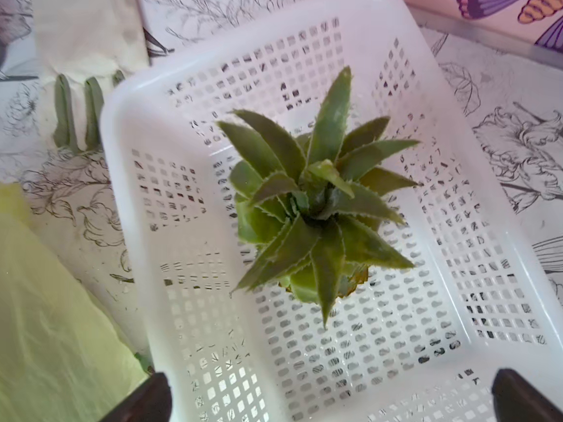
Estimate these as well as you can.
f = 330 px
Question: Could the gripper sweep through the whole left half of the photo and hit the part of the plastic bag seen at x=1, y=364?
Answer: Yes

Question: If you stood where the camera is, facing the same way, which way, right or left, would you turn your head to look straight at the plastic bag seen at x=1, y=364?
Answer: Left

